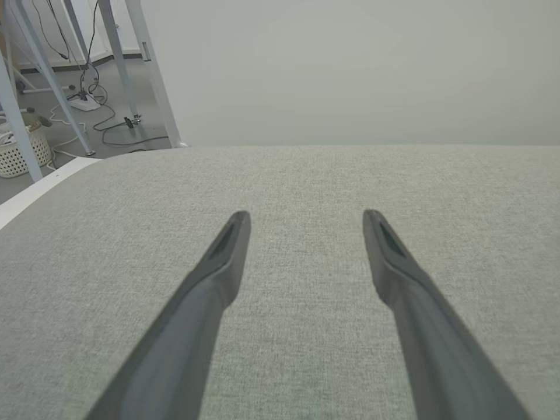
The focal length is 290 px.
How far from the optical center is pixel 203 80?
56.7 centimetres

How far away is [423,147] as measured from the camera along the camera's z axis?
0.35 metres

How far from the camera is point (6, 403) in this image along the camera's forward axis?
15.7 cm

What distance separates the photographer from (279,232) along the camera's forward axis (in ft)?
0.77

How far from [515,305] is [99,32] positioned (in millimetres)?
2925

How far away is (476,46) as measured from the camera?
443 millimetres

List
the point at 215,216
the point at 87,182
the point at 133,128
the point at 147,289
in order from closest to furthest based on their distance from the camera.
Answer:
the point at 147,289 < the point at 215,216 < the point at 87,182 < the point at 133,128

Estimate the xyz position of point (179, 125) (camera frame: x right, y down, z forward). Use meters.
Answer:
(-0.227, -0.192, 0.646)

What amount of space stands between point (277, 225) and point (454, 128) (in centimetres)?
48.9

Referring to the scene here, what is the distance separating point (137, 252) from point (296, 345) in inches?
5.91

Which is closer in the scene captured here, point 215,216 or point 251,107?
point 215,216

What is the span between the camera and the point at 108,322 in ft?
0.62

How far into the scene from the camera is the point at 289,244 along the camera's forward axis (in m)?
0.23

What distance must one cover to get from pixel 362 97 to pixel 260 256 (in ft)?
1.44

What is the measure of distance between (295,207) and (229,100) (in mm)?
414

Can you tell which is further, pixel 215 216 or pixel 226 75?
pixel 226 75

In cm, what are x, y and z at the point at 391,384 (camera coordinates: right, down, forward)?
(5.8, 9.1, 14.6)

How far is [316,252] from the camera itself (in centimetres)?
21.5

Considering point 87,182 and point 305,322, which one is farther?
point 87,182

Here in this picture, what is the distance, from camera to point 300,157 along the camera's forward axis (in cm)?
34.6

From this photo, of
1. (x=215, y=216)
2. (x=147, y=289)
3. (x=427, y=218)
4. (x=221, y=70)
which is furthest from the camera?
(x=221, y=70)

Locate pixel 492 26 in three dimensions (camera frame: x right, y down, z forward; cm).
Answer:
(34.4, -29.8, 42.1)

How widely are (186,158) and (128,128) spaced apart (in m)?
1.29
